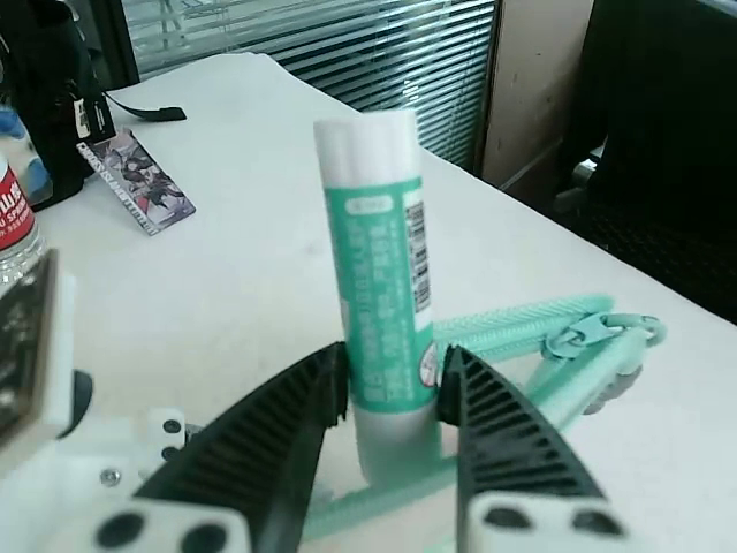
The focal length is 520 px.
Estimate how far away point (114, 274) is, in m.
0.387
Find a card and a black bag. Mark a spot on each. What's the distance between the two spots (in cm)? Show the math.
Card: pixel (146, 190), depth ≈ 43.8 cm
Black bag: pixel (52, 86), depth ≈ 41.6 cm
Offset across the image ≈ 10.4 cm
Depth offset = 43.8 − 41.6 = 2.2 cm
Total distance = √(offset across the image² + depth offset²) = √(10.4² + 2.2²) = 10.6 cm
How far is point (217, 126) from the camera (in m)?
0.527
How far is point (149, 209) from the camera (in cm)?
42.9
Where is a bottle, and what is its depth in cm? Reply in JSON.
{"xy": [21, 241], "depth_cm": 38.1}
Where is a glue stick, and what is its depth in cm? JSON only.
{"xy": [364, 252], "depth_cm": 11.9}
